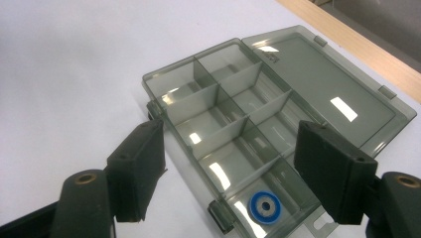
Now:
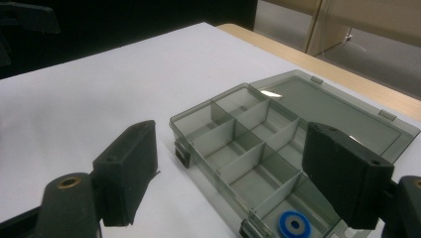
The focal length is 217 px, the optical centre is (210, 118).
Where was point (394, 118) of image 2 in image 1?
[393, 97]
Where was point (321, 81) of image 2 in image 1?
[324, 43]
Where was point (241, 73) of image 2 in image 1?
[236, 23]
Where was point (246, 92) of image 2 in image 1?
[237, 49]
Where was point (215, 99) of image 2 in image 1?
[200, 56]
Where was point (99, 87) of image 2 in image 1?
[64, 23]
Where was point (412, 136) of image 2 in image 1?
[407, 119]
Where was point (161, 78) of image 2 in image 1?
[140, 19]
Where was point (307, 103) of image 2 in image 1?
[304, 68]
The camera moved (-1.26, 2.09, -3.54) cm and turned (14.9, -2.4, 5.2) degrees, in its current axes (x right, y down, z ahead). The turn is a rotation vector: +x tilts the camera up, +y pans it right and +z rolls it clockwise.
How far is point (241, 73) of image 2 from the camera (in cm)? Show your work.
Same point in image 1: (236, 23)
Lens distortion: small
With the camera's turn undone = (236, 23) rotated by (-14.9, 2.4, -5.2) degrees = (237, 82)
Disparity in y = 82 - 73 = 9 px, too small to triangulate
Depth by eye ≈ 41.2 cm
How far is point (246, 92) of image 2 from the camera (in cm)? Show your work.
Same point in image 1: (237, 49)
Lens distortion: small
With the camera's turn undone = (237, 49) rotated by (-14.9, 2.4, -5.2) degrees = (241, 105)
Disparity in y = 105 - 92 = 13 px
Pixels from centre = 105 - 118 = -13 px
Depth = (focal length * move down - pixels from centre * move ahead) / disparity = (217 * 2.09 - (-13) * (-3.54)) / 13 = (453.53 - 46.02) / 13 = 407.51 / 13 = 31.3 cm
